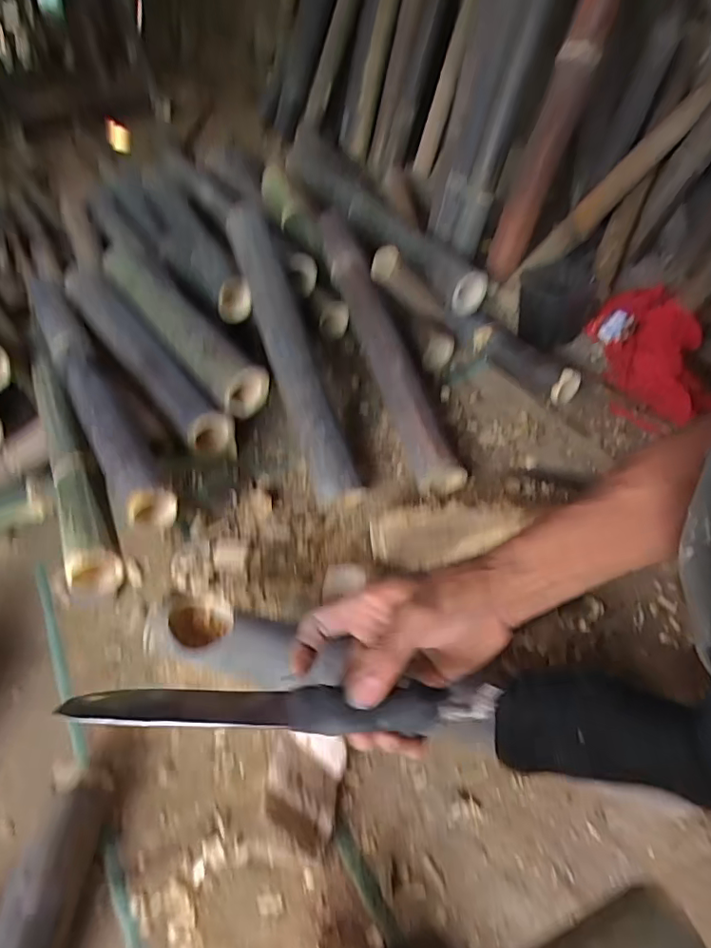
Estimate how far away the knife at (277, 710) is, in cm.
35.2
